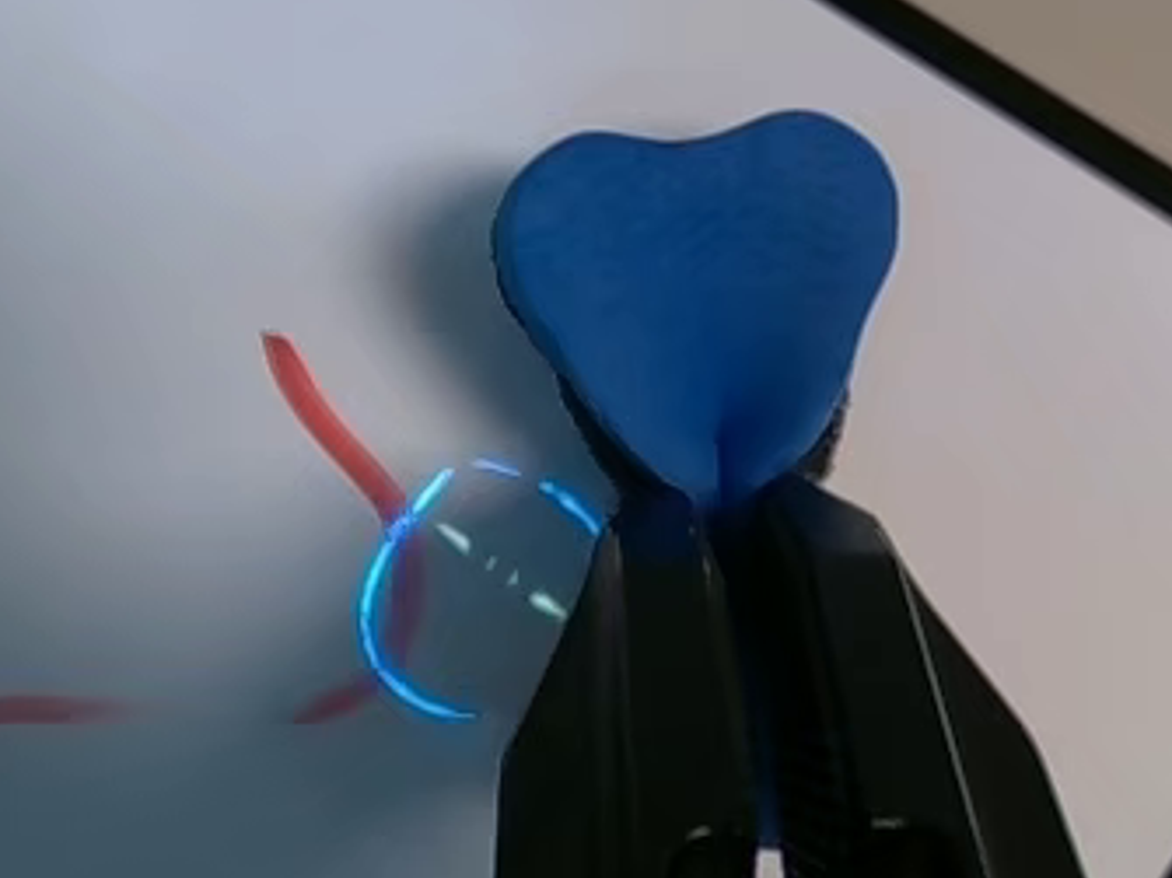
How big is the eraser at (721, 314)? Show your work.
Actual size ≈ 3.5 cm
Endpoints: (529, 336), (877, 298)
Size in the image = √((877 - 529)² + (336 - 298)²) = 350 px
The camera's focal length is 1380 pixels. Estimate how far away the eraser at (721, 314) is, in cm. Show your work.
Distance = focal length × actual size / size in the image = 1380 × 3.5 / 350 = 13.8 cm
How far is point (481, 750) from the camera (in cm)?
18.4
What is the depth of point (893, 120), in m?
0.201
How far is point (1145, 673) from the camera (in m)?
0.195
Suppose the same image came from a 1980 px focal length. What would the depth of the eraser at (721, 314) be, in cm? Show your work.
Distance = focal length × actual size / size in the image = 1980 × 3.5 / 350 = 19.8 cm
